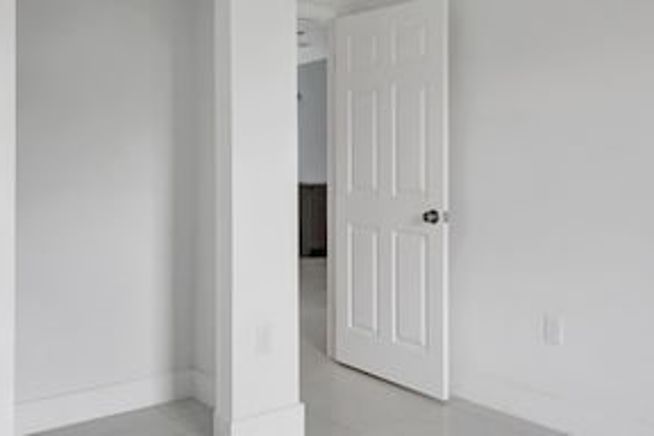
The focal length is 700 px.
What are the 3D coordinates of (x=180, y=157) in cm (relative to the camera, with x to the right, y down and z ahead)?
(-78, -32, 362)

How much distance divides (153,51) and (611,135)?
86.2 inches

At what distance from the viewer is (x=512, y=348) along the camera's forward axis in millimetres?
3688

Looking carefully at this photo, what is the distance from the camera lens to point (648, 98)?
10.2ft

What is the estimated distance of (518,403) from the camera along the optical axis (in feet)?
12.0

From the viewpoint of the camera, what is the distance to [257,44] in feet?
9.79

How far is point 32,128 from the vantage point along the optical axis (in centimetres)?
308

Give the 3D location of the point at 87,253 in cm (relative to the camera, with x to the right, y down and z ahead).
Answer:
(-117, 17, 331)

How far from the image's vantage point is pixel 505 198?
3.66m

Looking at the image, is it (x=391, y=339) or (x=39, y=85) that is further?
(x=391, y=339)

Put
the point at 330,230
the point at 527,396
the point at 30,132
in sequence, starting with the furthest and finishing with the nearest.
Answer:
1. the point at 330,230
2. the point at 527,396
3. the point at 30,132

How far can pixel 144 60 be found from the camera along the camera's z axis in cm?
342

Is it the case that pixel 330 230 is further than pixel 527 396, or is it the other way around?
pixel 330 230

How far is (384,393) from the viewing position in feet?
12.8

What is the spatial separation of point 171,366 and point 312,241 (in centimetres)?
509

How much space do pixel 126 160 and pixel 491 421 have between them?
2.19 metres

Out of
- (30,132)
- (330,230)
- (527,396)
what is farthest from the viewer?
(330,230)

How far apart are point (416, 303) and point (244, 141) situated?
1.44 meters

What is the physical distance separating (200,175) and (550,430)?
2.07 m

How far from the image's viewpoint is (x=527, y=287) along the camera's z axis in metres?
3.60

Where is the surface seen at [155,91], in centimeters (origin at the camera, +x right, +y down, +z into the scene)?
(-89, -65, 348)

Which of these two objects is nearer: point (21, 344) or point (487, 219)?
point (21, 344)

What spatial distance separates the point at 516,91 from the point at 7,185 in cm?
244
